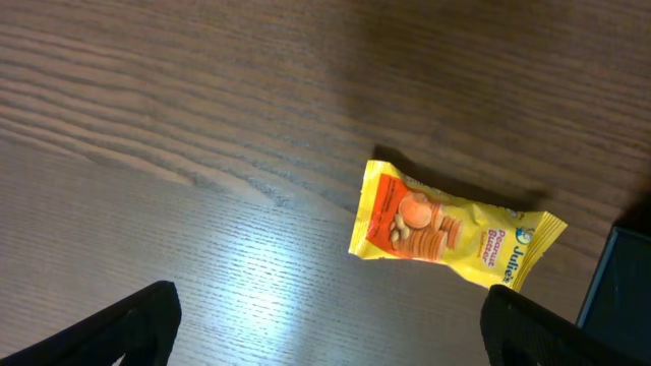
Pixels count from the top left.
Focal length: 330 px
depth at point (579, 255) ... 226 mm
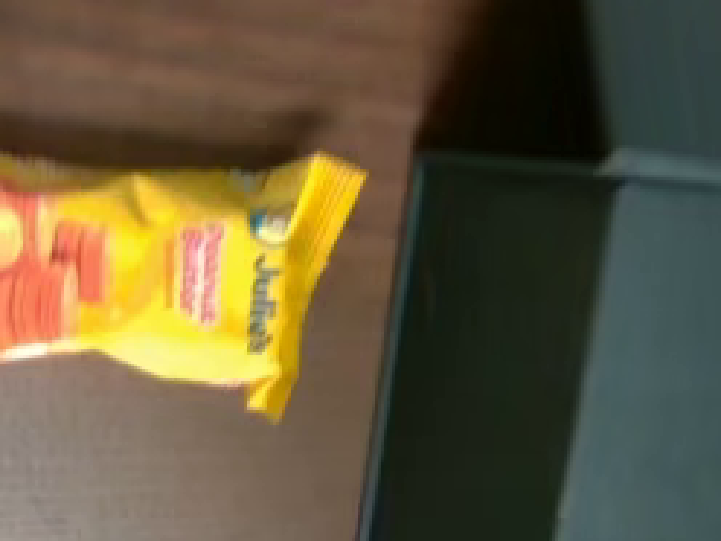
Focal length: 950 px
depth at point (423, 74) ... 264 mm
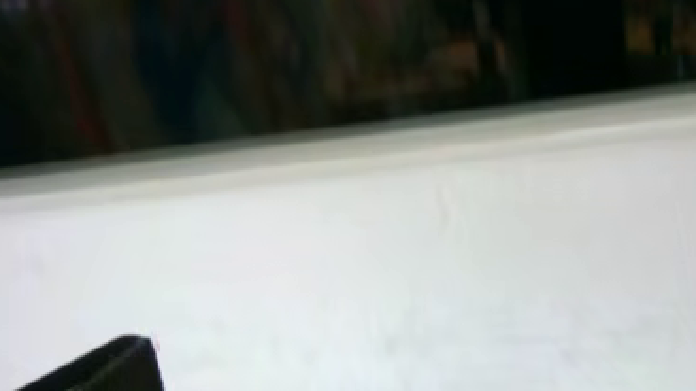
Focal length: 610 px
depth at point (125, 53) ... 668 mm
